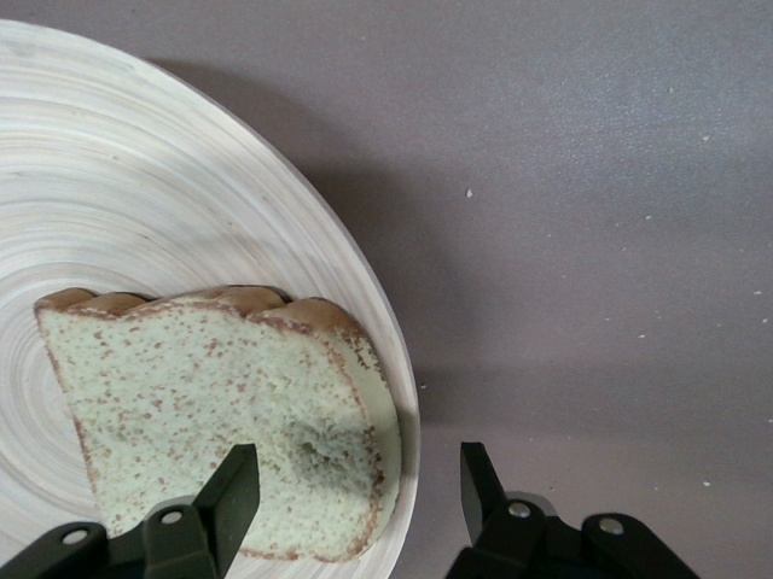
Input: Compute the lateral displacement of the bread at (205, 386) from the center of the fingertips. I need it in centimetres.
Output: 5.7 cm left, more or less.
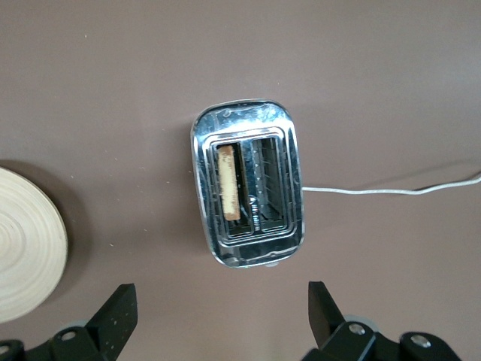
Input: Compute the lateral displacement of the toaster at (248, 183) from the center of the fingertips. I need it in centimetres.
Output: 2.2 cm right, more or less.
